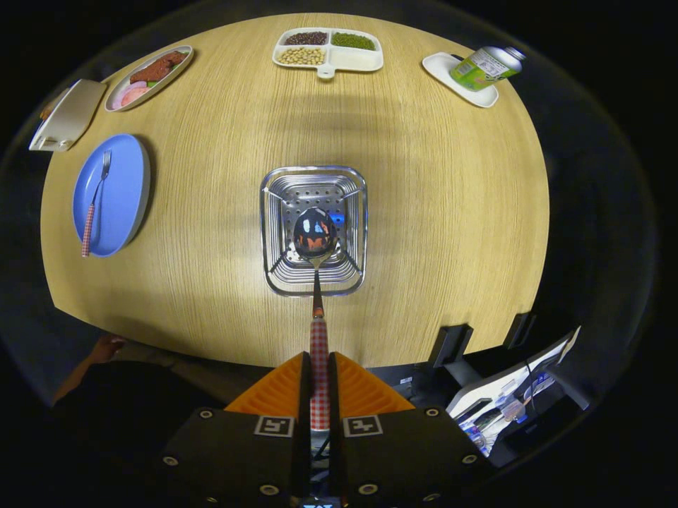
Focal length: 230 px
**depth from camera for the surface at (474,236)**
272 millimetres

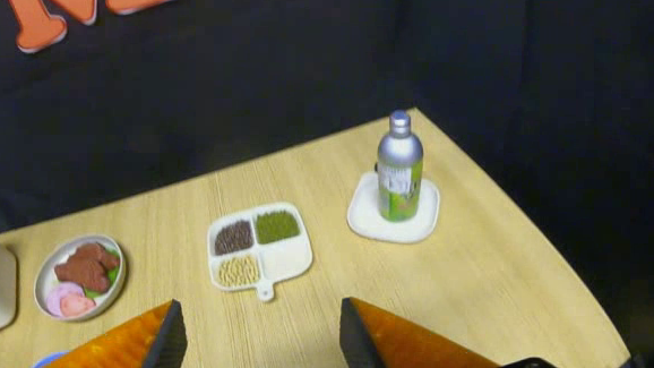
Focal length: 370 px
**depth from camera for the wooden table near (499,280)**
442 millimetres

